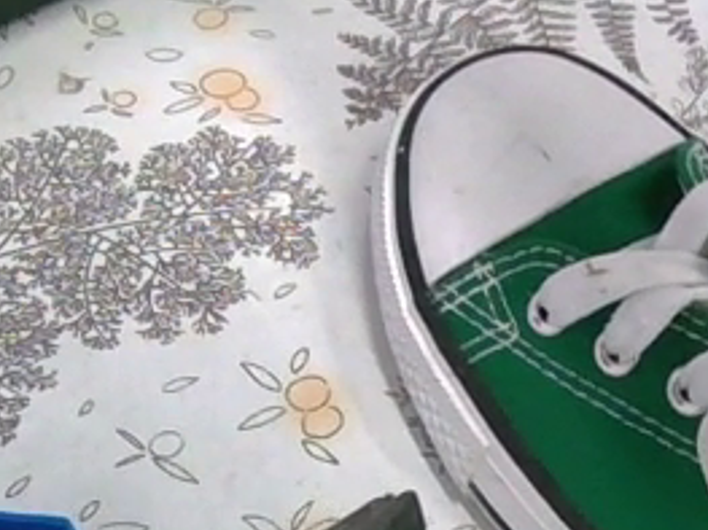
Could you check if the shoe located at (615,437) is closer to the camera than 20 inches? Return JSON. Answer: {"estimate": true}
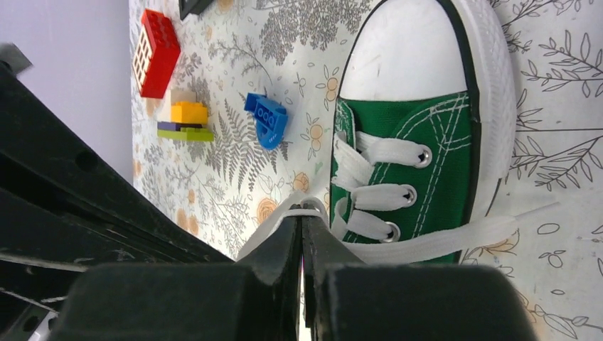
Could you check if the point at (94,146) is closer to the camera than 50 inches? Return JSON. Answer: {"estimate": true}
